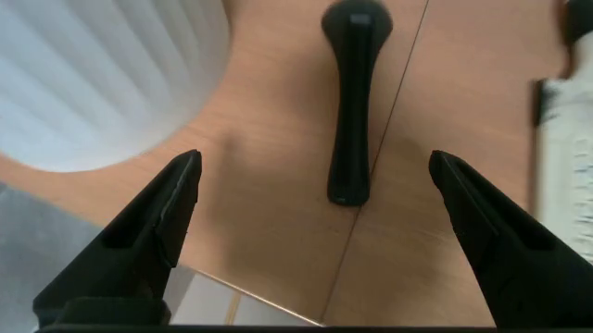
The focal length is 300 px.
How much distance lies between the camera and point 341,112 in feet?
0.664

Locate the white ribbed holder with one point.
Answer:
[93,74]

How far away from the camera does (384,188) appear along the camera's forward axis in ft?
0.622

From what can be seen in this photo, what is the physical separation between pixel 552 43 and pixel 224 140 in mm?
275

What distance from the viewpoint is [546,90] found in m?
0.207

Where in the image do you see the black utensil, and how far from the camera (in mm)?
(352, 111), 199 mm

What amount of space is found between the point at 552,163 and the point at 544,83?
0.067 m

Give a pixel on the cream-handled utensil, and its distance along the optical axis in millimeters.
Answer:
(565,157), 183 millimeters

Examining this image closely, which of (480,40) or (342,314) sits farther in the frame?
(480,40)

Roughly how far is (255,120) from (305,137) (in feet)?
0.122

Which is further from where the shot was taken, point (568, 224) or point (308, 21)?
point (308, 21)

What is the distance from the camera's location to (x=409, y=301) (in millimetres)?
162

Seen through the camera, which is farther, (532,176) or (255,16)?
(255,16)

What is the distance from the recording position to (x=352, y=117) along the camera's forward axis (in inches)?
7.79

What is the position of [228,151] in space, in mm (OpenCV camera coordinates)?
(-44, -10, 201)

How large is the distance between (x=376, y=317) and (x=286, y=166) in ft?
0.333

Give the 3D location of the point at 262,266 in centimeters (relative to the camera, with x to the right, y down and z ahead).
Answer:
(-1.8, 5.7, 17.1)

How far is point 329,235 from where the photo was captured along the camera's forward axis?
0.580 ft

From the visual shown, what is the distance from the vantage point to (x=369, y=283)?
0.166 metres

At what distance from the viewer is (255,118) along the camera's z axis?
21.2 centimetres
